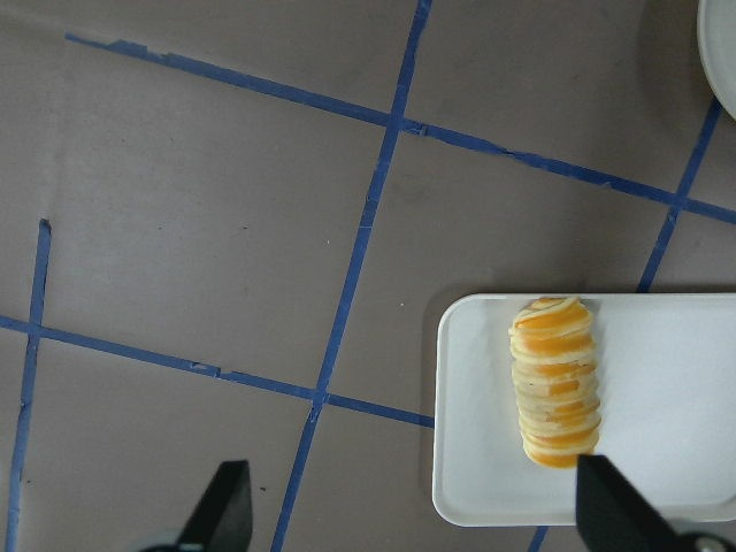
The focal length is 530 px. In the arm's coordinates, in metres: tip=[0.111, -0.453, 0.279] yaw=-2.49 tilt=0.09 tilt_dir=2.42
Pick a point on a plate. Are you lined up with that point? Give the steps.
Plate: at (665, 370)
Where the gripper would land: (379, 279)
Gap right in the image ~ 0.244 m
Gap up in the image ~ -0.087 m
Image right, in the arm's axes = (cos(yaw), sin(yaw)) = (cos(-2.49), sin(-2.49)) = (-0.795, -0.606)
Image up, in the arm's axes = (-sin(yaw), cos(yaw)) = (0.606, -0.795)
Move = gap right * image right + gap up * image up = 0.244 * (-0.795, -0.606) + (-0.087) * (0.606, -0.795) = (-0.247, -0.079) m
New position = tip + move = (0.111, -0.453) + (-0.247, -0.079) = (-0.136, -0.532) m
Length of the move = sqrt((-0.247)**2 + (-0.079)**2) = 0.259 m
Lined up (within 0.02 m)? 0.259 >= 0.02, so no
